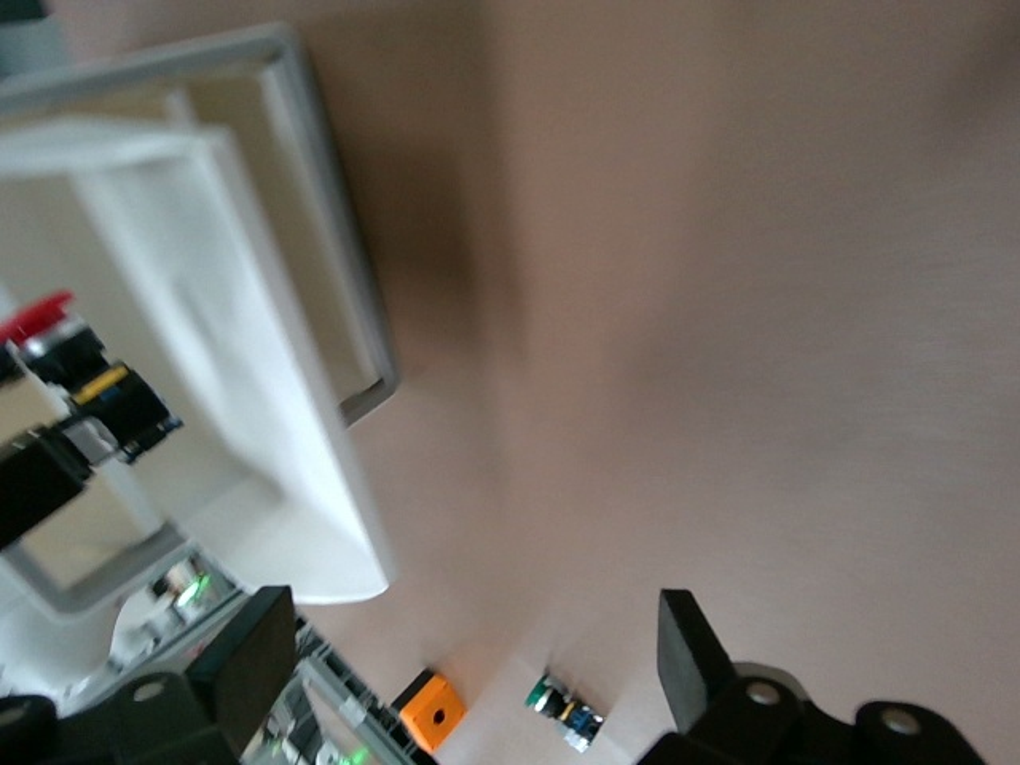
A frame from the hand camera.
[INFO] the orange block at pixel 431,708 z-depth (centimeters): 89.6
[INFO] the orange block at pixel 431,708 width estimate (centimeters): 8.5
